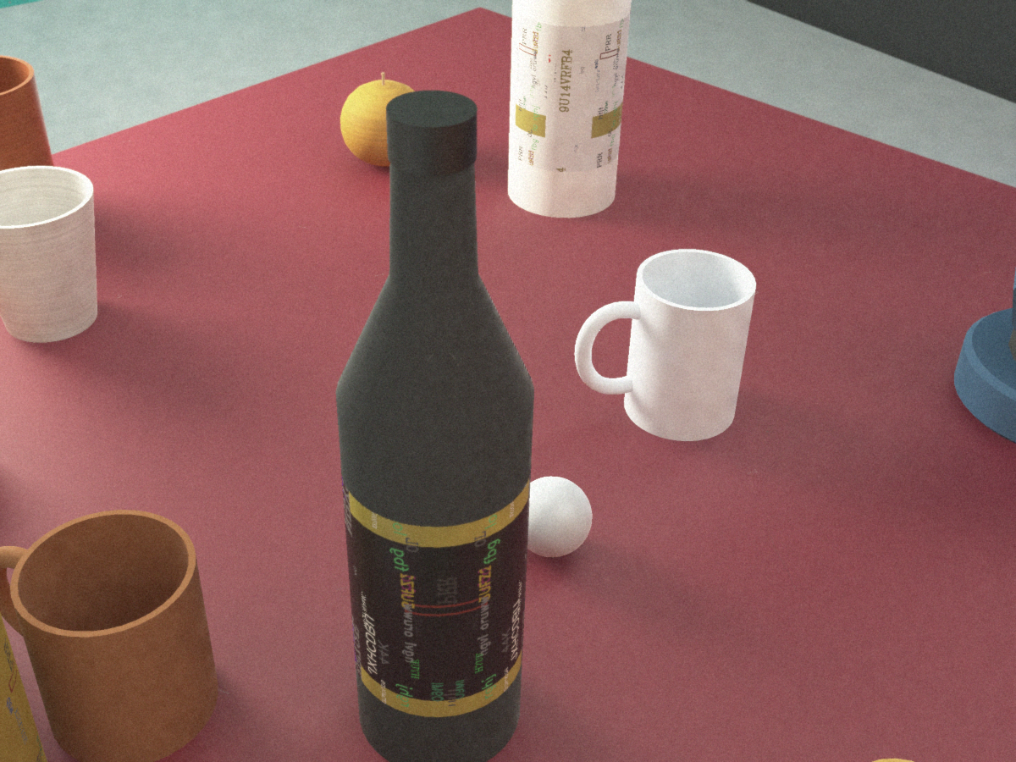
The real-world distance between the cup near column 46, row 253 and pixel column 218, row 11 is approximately 263.6 centimeters.
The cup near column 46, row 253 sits 77.1 centimeters from the camera.
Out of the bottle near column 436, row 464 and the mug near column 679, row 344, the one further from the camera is the mug.
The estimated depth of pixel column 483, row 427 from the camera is 44.3 centimeters.
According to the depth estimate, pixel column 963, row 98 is 285.6 centimeters from the camera.
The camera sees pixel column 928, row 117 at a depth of 276.4 centimeters.
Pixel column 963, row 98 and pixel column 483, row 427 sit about 272.5 centimeters from each other.
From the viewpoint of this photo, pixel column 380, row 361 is 43.9 centimeters away.
